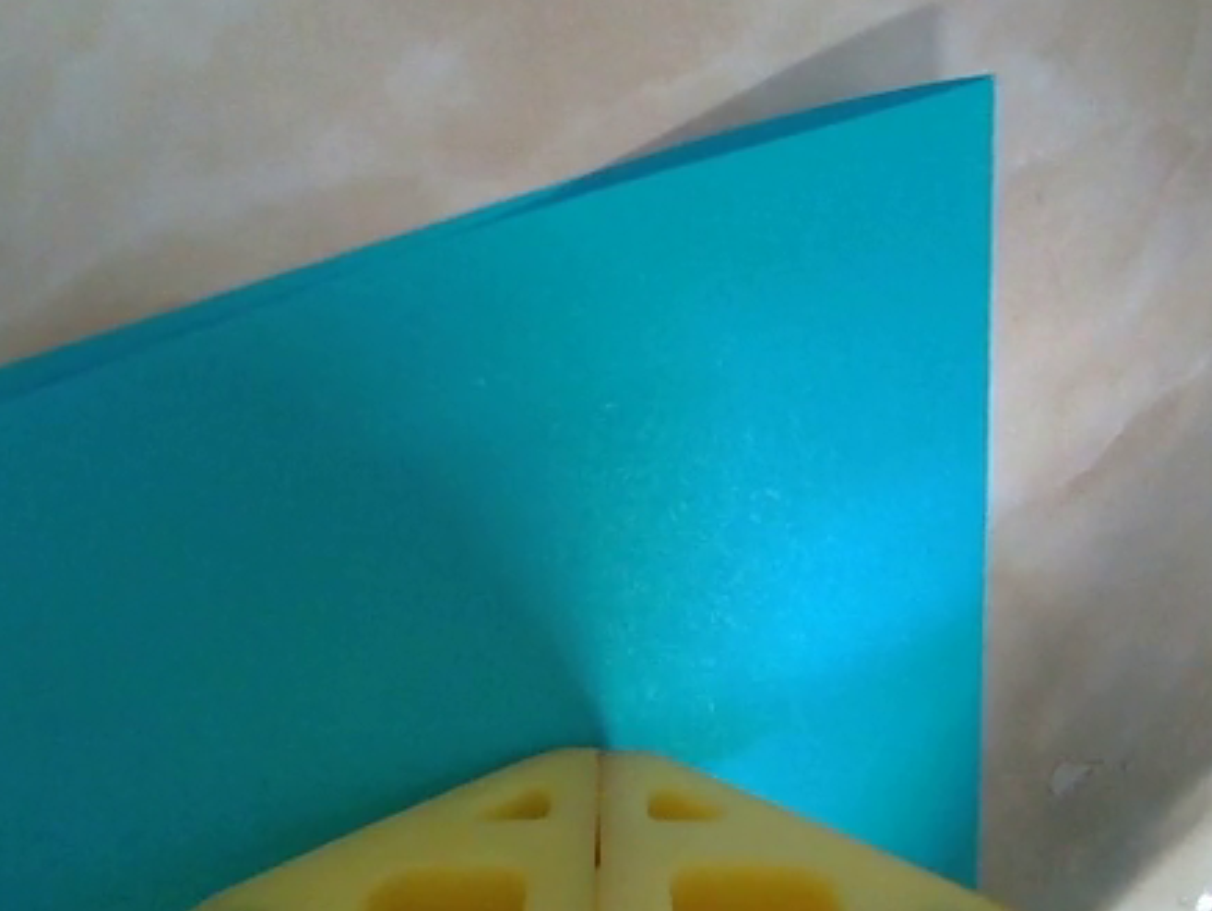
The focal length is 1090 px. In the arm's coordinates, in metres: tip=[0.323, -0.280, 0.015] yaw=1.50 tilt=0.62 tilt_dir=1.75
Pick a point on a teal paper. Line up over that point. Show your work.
Teal paper: pixel (610, 458)
Going straight down, the gripper lands at: (589, 801)
Error right in the image ≈ 0.000 m
Error up in the image ≈ 0.033 m
Image right, in the arm's axes = (cos(yaw), sin(yaw)) = (cos(1.50), sin(1.50)) = (0.071, 0.997)
Image up, in the arm's axes = (-sin(yaw), cos(yaw)) = (-0.997, 0.071)
Move = error right × image right + error up × image up = 0.000 × (0.071, 0.997) + 0.033 × (-0.997, 0.071) = (-0.033, 0.002) m
New position = tip + move = (0.323, -0.280) + (-0.033, 0.002) = (0.290, -0.278) m
Length of the move = √((-0.033)² + 0.002²) = 0.033 m
Lined up already (within 0.02 m)? 0.033 ≥ 0.02, so no
